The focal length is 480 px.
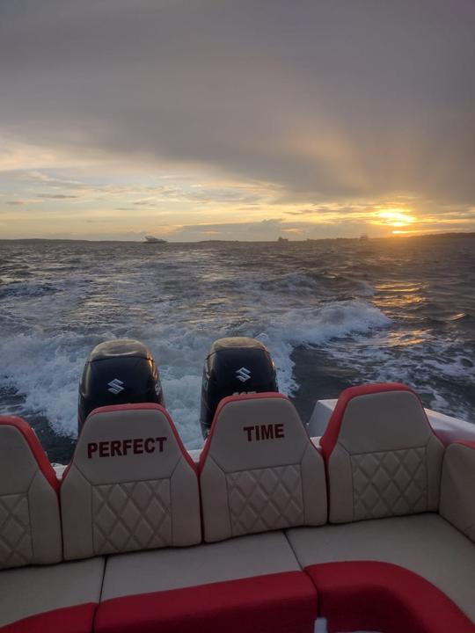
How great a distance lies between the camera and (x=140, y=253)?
33125 mm

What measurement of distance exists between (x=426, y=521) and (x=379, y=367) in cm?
618

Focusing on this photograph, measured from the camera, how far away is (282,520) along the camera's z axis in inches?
111

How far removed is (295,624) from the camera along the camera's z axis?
234cm

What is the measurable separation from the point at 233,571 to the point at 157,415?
3.01 ft

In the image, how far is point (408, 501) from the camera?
9.72 ft

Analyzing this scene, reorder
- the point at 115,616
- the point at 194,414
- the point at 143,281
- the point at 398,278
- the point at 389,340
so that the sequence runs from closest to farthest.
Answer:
the point at 115,616 → the point at 194,414 → the point at 389,340 → the point at 143,281 → the point at 398,278

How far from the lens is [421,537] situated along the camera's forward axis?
2.77 meters

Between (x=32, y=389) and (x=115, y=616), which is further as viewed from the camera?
(x=32, y=389)

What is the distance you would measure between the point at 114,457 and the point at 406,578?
165cm

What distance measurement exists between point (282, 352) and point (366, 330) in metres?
3.05

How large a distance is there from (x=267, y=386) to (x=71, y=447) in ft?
8.77

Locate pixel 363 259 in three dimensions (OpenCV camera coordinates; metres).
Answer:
(8.44, -3.79, 32.00)

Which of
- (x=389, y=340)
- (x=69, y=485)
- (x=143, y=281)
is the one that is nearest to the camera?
(x=69, y=485)

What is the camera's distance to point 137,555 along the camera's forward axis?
8.78 ft

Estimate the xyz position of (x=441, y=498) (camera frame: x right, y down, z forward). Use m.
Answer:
(1.26, 1.13, 2.96)

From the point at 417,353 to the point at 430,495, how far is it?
721 cm

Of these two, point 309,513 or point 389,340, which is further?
point 389,340

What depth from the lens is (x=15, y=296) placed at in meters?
14.3

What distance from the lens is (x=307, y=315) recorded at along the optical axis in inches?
484

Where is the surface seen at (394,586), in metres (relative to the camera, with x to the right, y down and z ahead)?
(0.78, 1.34, 2.37)

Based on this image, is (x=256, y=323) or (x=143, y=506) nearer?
(x=143, y=506)

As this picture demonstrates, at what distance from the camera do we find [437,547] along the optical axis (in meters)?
2.69
